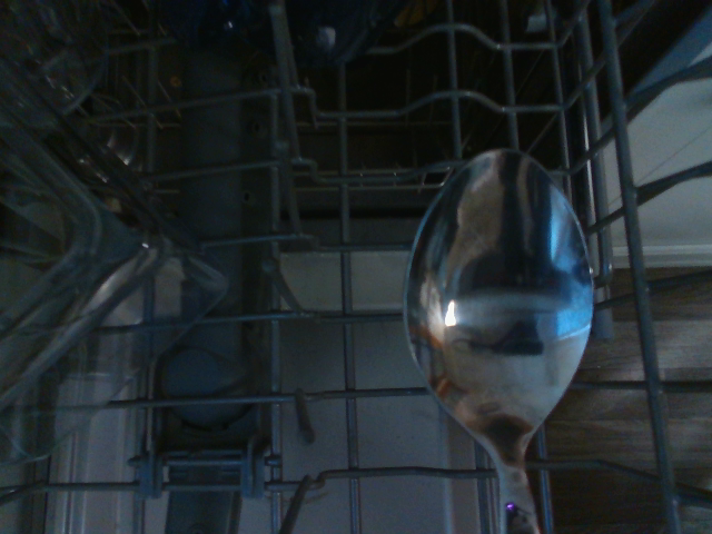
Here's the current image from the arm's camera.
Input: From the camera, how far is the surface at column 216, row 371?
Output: It's about 25.9 cm away.
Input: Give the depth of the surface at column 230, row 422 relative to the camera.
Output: The surface at column 230, row 422 sits about 26.2 cm away.
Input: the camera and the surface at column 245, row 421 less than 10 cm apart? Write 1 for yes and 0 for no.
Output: 0
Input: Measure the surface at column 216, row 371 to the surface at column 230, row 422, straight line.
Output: I get 2.1 cm.
